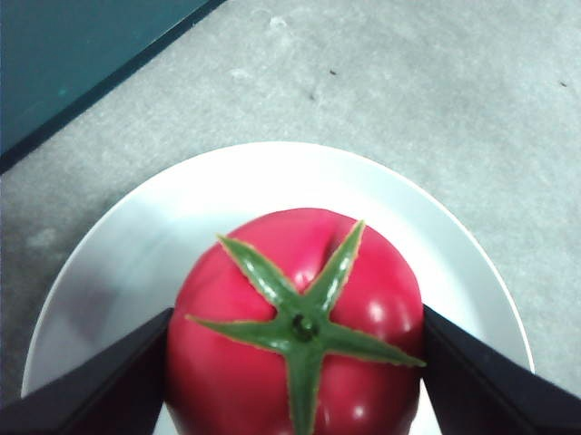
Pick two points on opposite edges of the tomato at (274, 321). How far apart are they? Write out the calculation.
Physical size: about 6.3 cm
Edge pixels: (171, 321), (421, 321)
Size in the image = 421 - 171 = 250 px
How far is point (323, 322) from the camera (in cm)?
9.0
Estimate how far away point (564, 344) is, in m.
0.200
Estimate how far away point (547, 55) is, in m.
0.294
